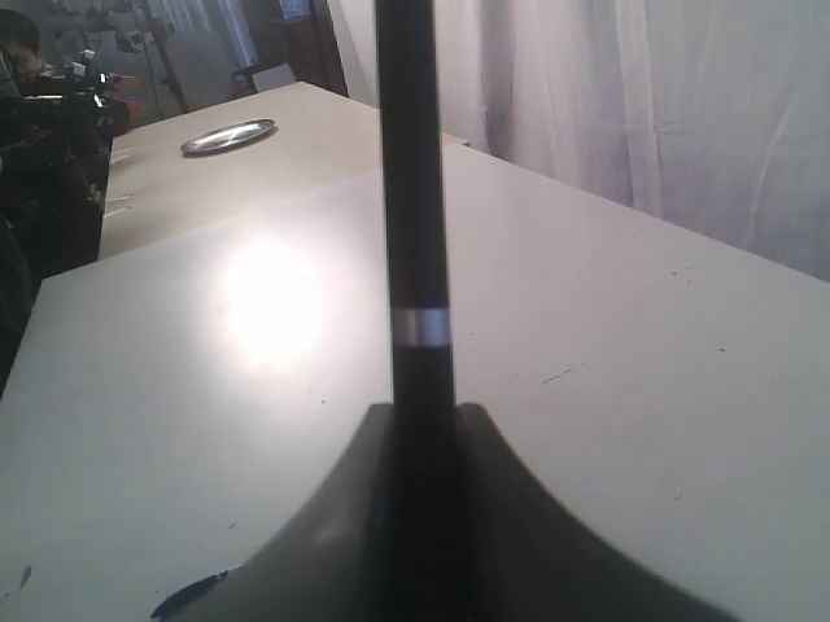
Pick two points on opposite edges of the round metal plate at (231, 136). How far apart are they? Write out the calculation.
Actual size: about 24.1 cm
Opposite edges: (182, 151), (274, 125)
Size in the image = sqrt((274 - 182)^2 + (151 - 125)^2) = 96 px
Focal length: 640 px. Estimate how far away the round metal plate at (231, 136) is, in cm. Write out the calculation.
Distance = focal length * actual size / size in the image = 640 * 24.1 / 96 = 160.7 cm
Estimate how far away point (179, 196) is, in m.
1.30
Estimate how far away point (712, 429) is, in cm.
44.3
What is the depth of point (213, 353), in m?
0.69
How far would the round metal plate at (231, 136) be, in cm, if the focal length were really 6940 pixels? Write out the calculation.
Distance = focal length * actual size / size in the image = 6940 * 24.1 / 96 = 1742.2 cm
